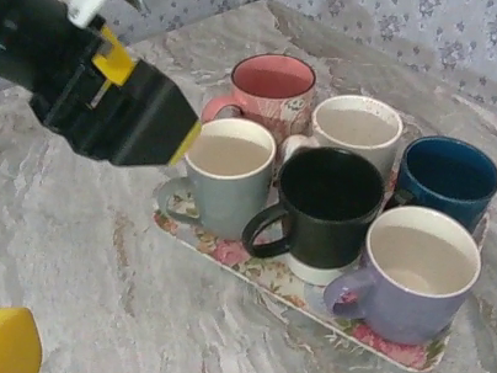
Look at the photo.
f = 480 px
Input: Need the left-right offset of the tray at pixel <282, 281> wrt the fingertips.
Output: Probably 1.0 cm to the right.
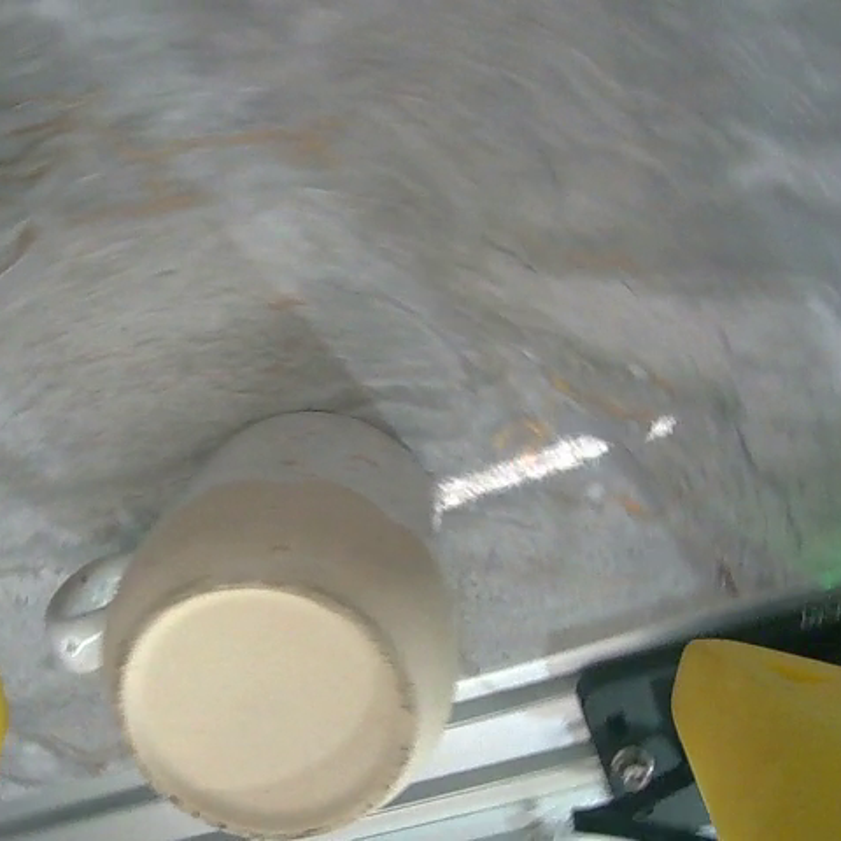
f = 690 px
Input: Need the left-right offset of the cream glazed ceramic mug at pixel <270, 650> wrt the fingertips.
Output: Probably 1.4 cm to the left.
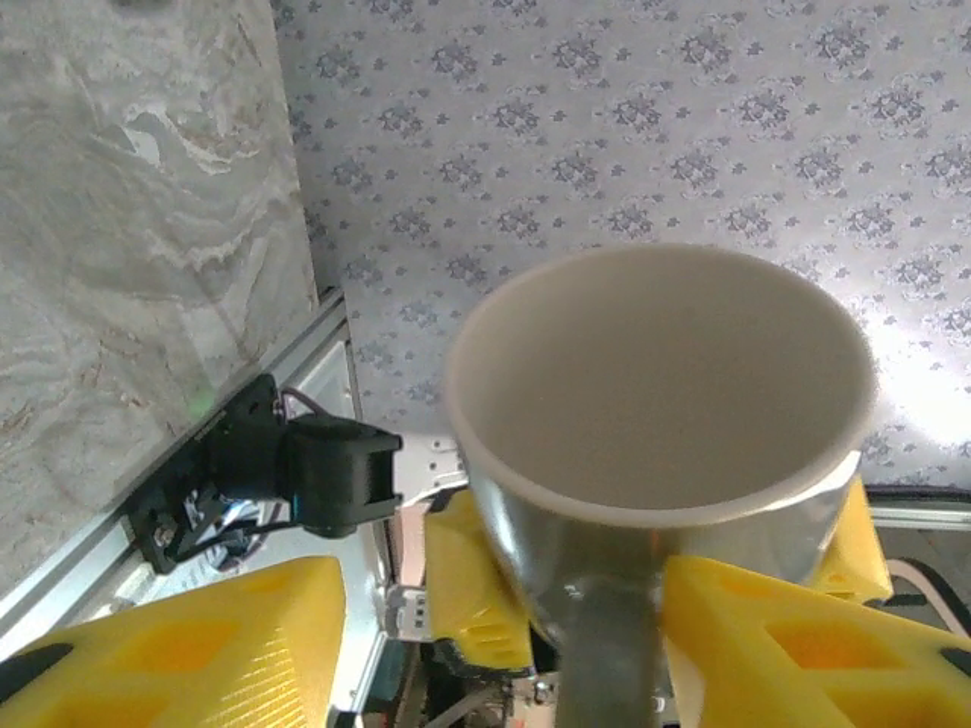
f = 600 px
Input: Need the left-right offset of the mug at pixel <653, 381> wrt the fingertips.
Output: Probably 3.9 cm to the right.
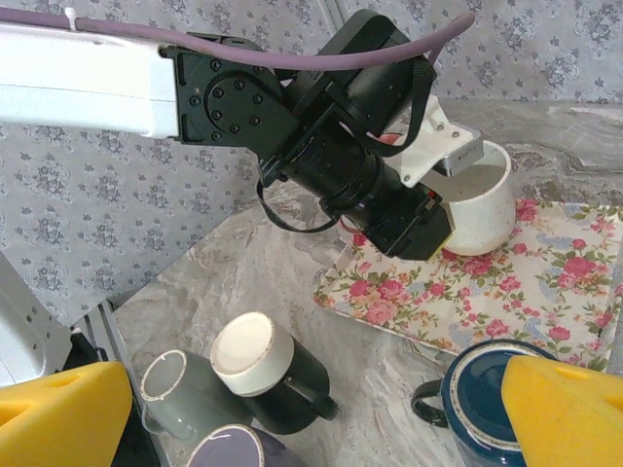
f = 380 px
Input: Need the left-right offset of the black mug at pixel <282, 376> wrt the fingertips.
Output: Probably 2.7 cm to the left.
